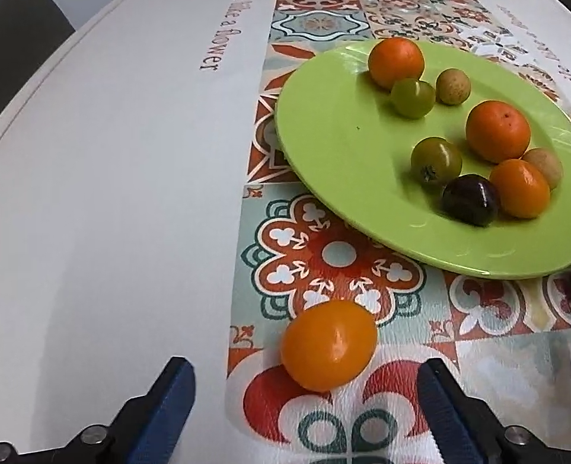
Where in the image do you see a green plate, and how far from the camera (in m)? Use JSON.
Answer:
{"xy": [347, 144], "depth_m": 0.206}

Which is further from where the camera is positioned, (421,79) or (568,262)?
(421,79)

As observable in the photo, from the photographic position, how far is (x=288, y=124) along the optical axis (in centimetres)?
20.1

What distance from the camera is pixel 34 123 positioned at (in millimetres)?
278

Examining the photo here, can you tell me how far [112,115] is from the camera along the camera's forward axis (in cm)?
26.3

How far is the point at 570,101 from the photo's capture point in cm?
26.3

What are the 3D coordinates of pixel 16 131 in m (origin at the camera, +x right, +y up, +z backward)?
(-0.263, 0.105, -0.277)

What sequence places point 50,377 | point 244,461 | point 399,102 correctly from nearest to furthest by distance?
point 244,461 < point 50,377 < point 399,102

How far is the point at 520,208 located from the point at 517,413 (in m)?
0.103

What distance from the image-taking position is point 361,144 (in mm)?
211

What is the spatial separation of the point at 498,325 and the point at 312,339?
9.5cm

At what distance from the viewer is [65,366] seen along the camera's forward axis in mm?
148

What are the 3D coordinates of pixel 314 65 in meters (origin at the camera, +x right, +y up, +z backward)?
(0.019, 0.119, -0.240)

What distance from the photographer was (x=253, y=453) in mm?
124

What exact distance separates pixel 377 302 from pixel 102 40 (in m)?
0.448

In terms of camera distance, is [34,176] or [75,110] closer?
[34,176]

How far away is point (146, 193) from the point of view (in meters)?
0.208

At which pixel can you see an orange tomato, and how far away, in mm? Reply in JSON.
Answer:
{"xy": [328, 346], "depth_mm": 123}

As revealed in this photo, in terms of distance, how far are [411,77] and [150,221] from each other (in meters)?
0.192
